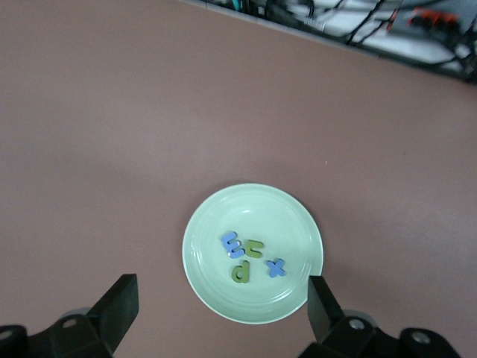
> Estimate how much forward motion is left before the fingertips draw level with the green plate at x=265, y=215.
Approximately 26.5 centimetres
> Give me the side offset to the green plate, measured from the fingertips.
4.7 centimetres to the right
